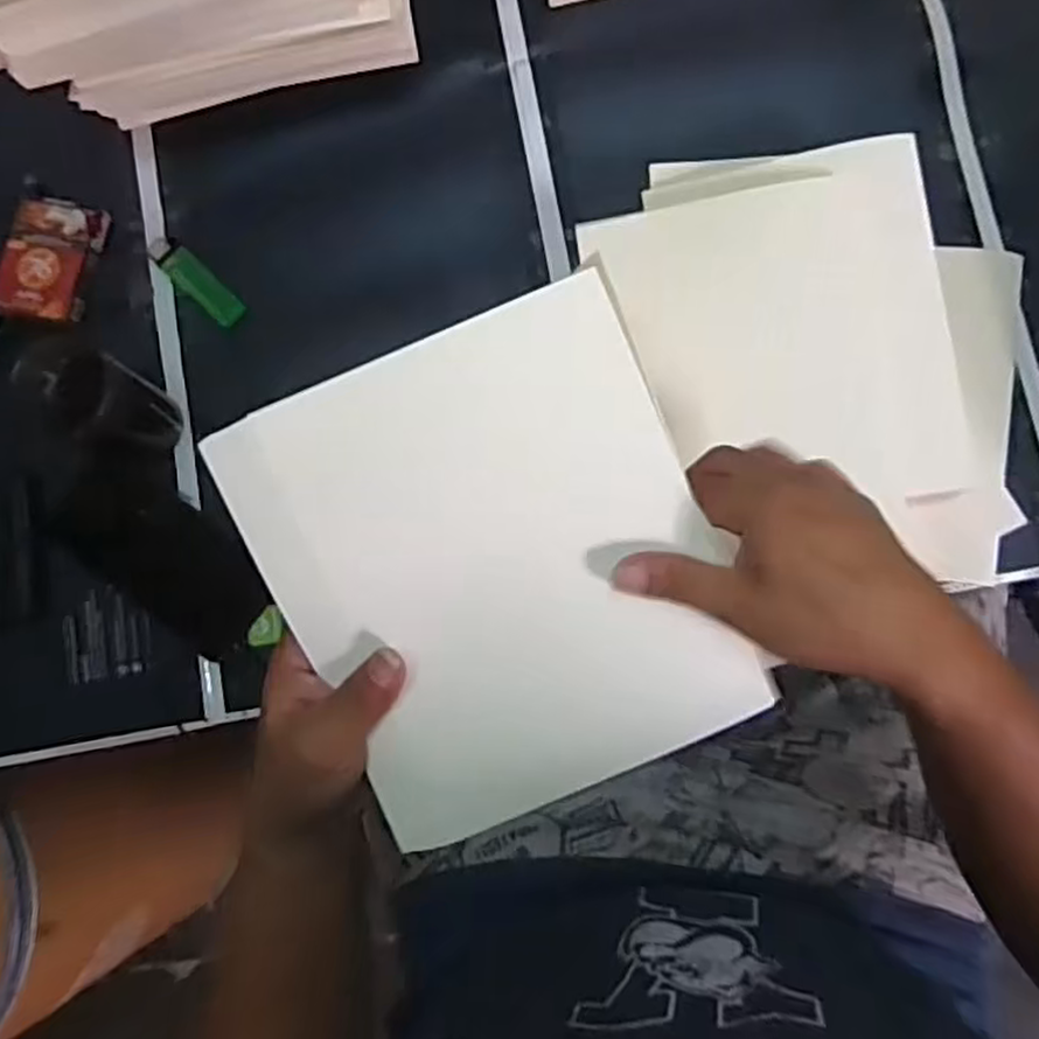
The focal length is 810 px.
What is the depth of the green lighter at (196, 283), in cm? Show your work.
Edge pixels: (154, 242), (237, 323)
True size ≈ 8.3 cm
Size in pixels = √((237 − 154)² + (323 − 242)²) = 116 px
Depth = focal length × true size ÷ size in pixels = 810 × 8.3 ÷ 116 = 58.0 cm
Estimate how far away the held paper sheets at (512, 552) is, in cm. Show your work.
Edge pixels: (399, 348), (608, 779)
True size ≈ 21.7 cm
Size in pixels = √((608 − 399)² + (779 − 348)²) = 479 px
Depth = focal length × true size ÷ size in pixels = 810 × 21.7 ÷ 479 = 36.7 cm
